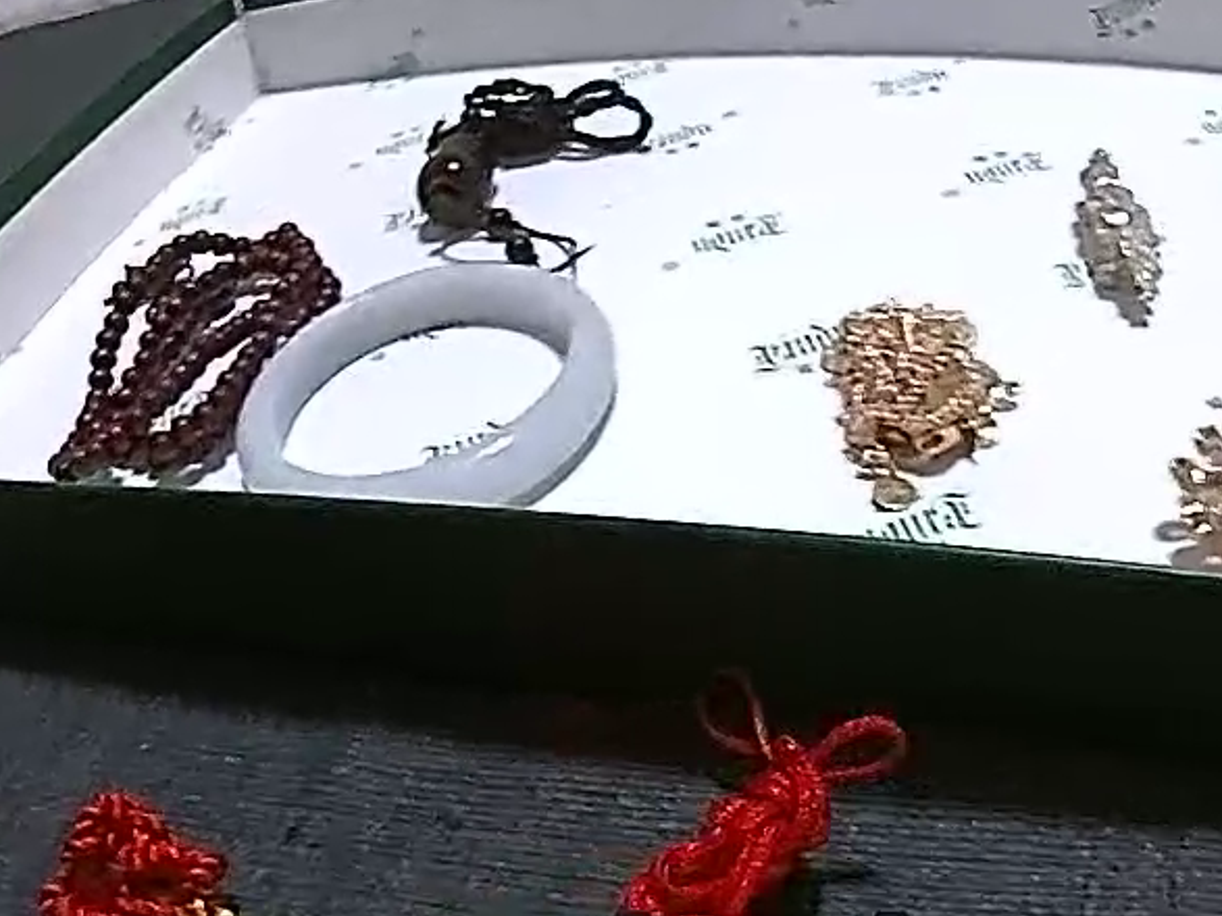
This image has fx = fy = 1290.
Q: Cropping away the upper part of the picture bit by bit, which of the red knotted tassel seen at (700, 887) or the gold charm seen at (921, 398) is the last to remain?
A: the red knotted tassel
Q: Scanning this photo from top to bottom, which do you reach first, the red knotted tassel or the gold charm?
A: the gold charm
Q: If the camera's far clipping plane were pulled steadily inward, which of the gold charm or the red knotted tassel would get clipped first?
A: the gold charm
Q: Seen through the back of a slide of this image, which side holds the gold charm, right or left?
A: left
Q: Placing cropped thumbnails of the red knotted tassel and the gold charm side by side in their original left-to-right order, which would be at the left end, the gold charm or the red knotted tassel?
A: the red knotted tassel
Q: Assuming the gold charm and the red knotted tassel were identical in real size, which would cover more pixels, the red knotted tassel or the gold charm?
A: the red knotted tassel
